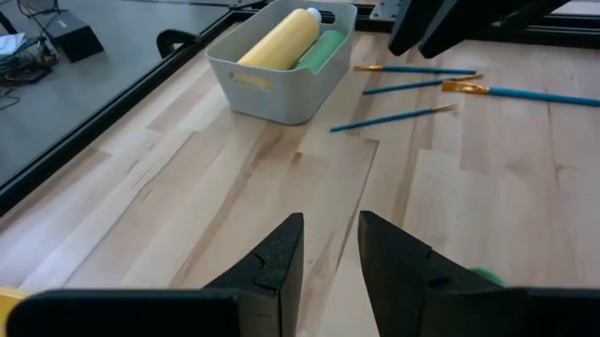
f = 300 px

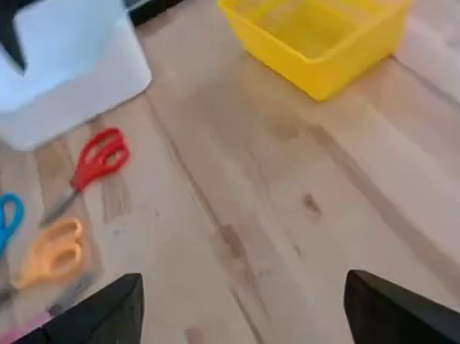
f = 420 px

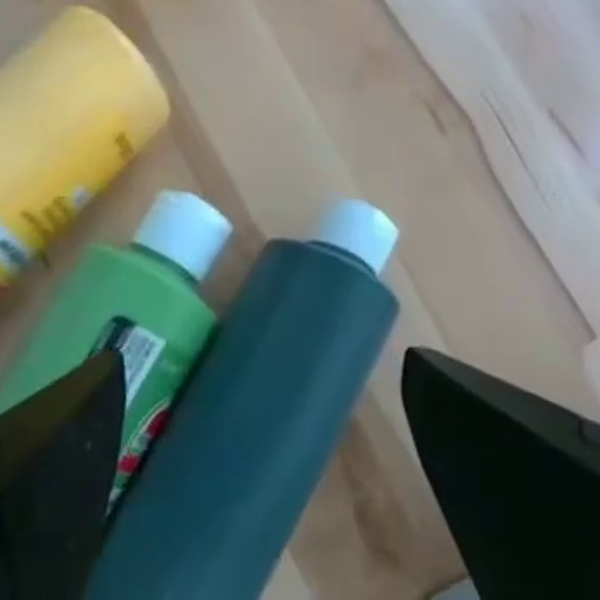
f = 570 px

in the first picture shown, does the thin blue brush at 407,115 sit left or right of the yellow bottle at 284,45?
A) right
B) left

A)

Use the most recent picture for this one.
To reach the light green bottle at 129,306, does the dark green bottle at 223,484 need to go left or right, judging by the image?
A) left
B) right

A)

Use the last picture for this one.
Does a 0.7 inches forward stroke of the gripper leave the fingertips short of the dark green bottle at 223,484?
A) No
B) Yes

B)

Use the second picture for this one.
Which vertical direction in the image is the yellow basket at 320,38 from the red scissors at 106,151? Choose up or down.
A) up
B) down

A)

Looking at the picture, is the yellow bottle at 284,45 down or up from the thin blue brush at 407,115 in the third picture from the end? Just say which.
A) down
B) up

B)

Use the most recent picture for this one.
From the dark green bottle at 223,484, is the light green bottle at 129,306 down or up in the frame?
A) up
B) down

A)

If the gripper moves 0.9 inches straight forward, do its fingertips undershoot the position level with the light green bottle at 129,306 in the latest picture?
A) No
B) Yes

B)

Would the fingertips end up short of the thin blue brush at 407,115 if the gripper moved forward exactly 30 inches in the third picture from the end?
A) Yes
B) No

B)

